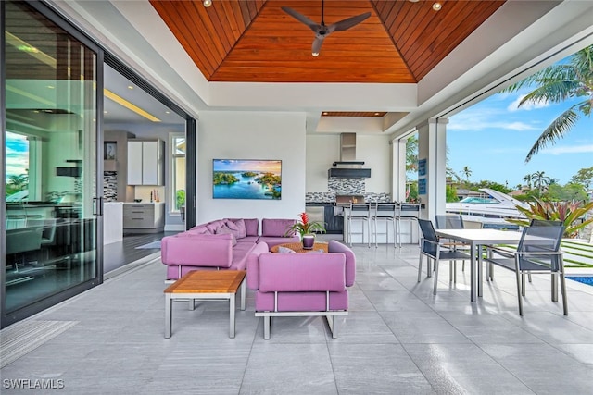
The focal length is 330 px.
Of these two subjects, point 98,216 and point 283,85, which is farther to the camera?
point 283,85

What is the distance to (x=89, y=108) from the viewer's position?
386 cm

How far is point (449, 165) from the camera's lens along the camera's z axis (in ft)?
36.9

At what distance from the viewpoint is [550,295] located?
3.78 m

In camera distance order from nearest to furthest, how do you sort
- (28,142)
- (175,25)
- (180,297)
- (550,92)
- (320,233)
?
(180,297) → (28,142) → (175,25) → (550,92) → (320,233)

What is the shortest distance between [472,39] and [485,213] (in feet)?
18.2

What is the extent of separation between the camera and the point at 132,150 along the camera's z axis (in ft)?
31.8

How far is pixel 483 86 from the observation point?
531 centimetres

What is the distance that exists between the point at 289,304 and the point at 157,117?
26.6 ft

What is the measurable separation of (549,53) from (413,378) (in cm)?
426

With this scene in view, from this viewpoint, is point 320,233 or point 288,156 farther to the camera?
point 320,233

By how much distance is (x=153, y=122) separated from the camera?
9.90 meters

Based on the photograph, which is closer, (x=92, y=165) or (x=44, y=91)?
(x=44, y=91)

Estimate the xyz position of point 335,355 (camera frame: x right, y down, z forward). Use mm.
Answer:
(275, 1105, 2287)

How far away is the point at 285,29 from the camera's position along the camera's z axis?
5.91 m

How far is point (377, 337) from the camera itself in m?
2.62

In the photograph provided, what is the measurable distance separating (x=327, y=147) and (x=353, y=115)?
4.77ft

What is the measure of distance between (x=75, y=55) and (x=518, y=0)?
199 inches

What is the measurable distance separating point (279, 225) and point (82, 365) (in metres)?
4.20

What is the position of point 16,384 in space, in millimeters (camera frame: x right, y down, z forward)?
(-1638, 1094, 1917)

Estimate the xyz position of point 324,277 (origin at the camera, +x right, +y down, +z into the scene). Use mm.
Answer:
(221, 622, 2561)

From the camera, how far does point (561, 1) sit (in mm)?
3191

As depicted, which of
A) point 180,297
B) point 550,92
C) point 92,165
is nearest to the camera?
point 180,297
